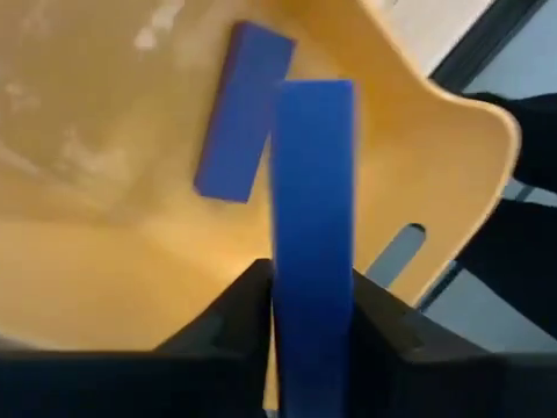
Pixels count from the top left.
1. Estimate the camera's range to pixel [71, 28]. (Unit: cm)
13.8 cm
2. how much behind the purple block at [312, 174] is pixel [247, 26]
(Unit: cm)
9.0 cm
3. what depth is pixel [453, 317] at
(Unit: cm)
156.0 cm
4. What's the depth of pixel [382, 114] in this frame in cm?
18.6 cm
